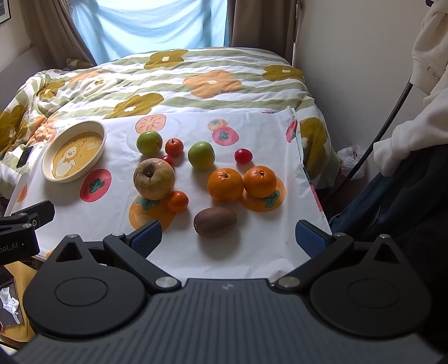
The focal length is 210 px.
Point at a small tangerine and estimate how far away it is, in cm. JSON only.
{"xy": [177, 201], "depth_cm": 32.8}
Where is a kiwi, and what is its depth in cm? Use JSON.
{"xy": [214, 222], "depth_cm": 30.2}
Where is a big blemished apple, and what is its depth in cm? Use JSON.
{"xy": [154, 178], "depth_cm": 31.9}
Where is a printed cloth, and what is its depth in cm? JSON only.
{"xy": [252, 237], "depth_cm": 32.0}
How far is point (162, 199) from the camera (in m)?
0.359
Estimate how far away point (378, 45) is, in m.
0.525
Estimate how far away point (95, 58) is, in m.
1.365
